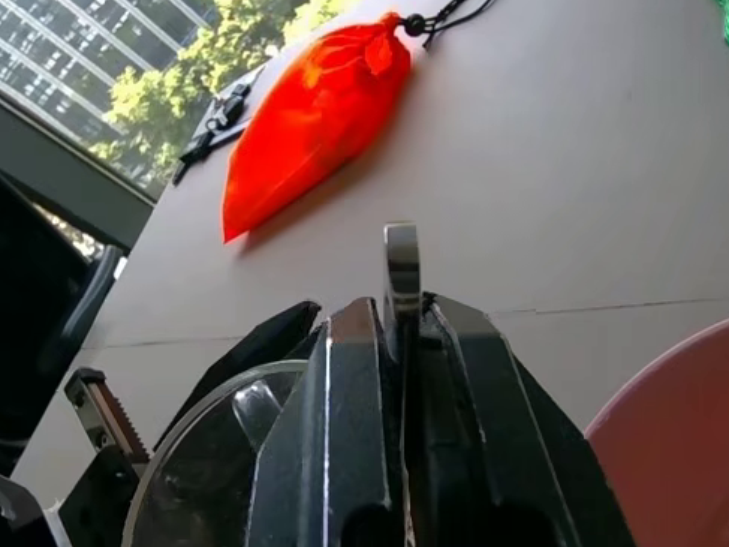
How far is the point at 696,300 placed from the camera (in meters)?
0.20

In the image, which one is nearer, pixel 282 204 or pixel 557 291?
pixel 557 291

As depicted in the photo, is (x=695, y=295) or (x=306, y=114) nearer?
(x=695, y=295)

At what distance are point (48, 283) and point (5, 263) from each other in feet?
0.22

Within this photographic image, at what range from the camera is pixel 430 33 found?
18.56 inches

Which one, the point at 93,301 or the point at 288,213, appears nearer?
the point at 288,213

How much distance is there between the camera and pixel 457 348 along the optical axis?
0.07 metres

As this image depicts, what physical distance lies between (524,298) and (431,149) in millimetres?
154

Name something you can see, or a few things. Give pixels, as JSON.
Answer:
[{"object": "bowl", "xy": [681, 468]}]

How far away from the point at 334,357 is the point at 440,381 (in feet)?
0.04

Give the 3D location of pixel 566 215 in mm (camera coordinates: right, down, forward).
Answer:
(89, -26, 266)

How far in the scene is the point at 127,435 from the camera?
0.605ft

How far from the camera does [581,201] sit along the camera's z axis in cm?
26.4

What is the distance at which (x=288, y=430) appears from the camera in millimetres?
65

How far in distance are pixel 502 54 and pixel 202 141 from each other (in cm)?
45.2

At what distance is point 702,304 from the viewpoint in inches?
7.90

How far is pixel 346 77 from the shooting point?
1.437ft

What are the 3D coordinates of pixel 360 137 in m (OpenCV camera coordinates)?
(-0.004, -0.099, 0.433)
